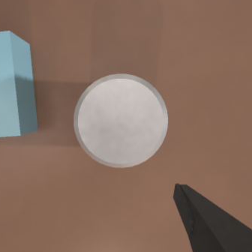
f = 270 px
Give me the range from the camera to the block at (2,85). (Unit: metres) Roughly is fine.

0.27 m

how far left-right is the block at (2,85) relative to the hand
(Unit: metres) Roughly is fine.

left 0.08 m

